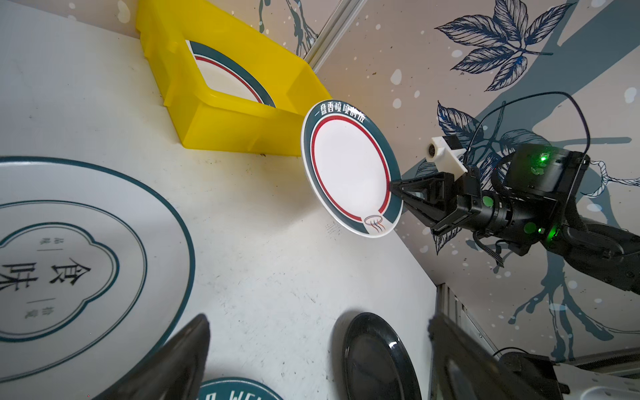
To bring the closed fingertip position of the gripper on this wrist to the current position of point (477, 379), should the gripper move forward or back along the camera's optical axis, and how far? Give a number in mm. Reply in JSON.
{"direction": "back", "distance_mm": 26}

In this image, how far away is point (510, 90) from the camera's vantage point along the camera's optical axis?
0.479 m

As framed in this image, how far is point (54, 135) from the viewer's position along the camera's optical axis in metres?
0.215

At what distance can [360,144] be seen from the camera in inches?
12.96

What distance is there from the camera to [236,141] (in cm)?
35.1

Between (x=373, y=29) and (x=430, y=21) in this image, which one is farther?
(x=373, y=29)

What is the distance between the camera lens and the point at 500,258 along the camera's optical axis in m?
0.555

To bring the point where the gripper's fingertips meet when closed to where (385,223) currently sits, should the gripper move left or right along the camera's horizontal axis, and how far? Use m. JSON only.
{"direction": "right", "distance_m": 0.088}

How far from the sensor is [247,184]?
349 mm

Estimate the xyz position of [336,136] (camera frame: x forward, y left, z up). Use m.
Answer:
(0.302, -0.024, 0.073)

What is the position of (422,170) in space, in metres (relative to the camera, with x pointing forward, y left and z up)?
(0.607, -0.280, 0.062)

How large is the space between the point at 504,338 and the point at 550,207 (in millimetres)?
497

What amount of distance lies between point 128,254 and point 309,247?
22.5 cm

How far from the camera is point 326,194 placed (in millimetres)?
252

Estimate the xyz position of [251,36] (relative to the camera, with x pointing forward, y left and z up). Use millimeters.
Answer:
(465, 138, 306)

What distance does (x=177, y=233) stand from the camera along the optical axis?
0.736ft

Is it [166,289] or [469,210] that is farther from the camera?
[469,210]

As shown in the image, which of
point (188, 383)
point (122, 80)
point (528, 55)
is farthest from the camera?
point (528, 55)

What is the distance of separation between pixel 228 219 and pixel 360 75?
1.786 feet

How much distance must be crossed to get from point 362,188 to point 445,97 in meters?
0.400

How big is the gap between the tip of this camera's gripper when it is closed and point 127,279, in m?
0.186

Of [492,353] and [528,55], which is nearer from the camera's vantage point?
[528,55]

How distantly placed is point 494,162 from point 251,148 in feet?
1.771

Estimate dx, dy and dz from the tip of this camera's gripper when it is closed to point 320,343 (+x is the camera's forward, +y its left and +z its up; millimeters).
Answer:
(187, -4, -122)

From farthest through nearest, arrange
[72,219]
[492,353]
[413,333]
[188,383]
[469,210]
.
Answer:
1. [492,353]
2. [413,333]
3. [469,210]
4. [72,219]
5. [188,383]

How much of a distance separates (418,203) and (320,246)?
0.167 metres

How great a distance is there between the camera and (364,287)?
0.398 meters
